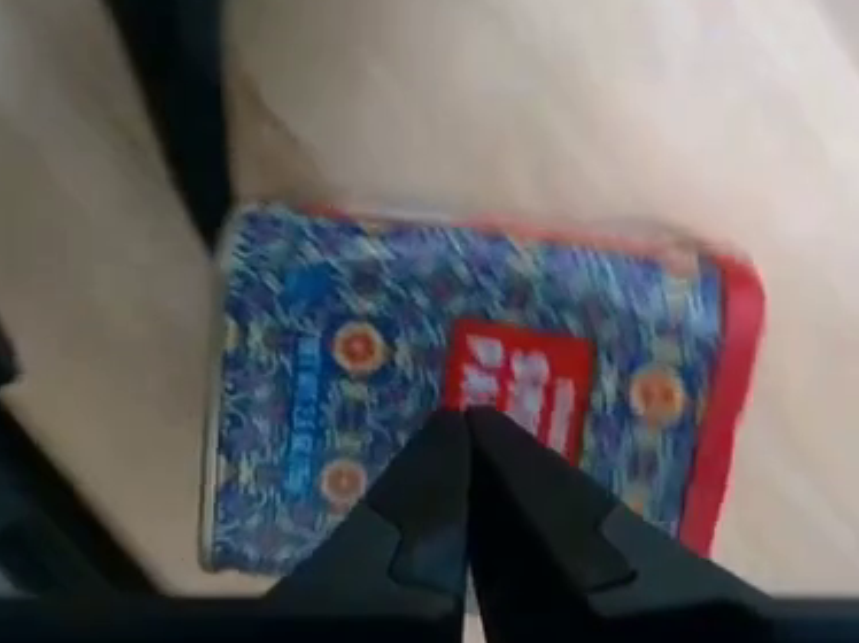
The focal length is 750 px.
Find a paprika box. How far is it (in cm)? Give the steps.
Pixel: (396, 318)
Edges: (217, 385), (733, 420)
Apparent size = √((733 − 217)² + (420 − 385)²) = 517 px
Actual size ≈ 8.0 cm
Depth = focal length × actual size ÷ apparent size = 750 × 8.0 ÷ 517 = 11.6 cm
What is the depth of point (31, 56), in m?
0.157
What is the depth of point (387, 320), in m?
0.114
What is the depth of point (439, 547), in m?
0.063
